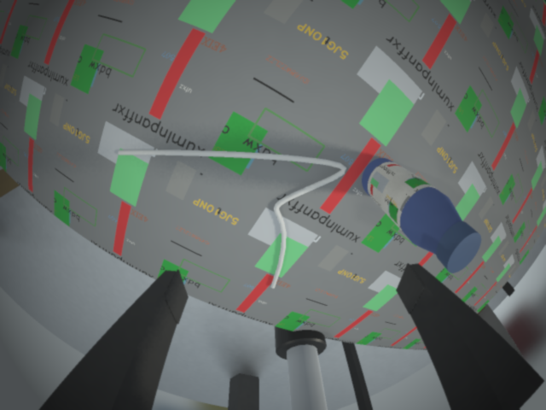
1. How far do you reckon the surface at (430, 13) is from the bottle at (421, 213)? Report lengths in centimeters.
roughly 21.5 cm
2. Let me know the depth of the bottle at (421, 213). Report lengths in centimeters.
12.0 cm from the camera.
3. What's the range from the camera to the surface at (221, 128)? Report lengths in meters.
Estimated at 0.183 m.
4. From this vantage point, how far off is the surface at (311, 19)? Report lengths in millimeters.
It's 140 mm away.
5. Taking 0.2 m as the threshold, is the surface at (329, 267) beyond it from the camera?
yes
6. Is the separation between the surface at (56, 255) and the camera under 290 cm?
yes
